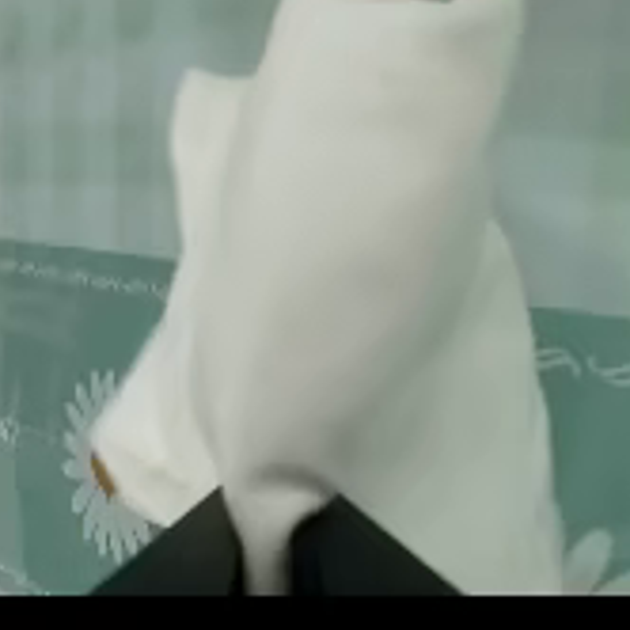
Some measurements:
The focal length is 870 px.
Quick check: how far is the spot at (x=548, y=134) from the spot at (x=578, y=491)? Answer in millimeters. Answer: I get 134 mm.
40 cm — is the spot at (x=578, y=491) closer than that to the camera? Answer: Yes.
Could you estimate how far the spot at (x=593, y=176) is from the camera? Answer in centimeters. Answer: Maybe 32.1 cm.
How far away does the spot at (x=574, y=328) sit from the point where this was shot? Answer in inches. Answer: Roughly 13.1 in.
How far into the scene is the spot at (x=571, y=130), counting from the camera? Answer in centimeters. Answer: I'd estimate 32.5 cm.
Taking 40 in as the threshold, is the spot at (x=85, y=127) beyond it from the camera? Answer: No.
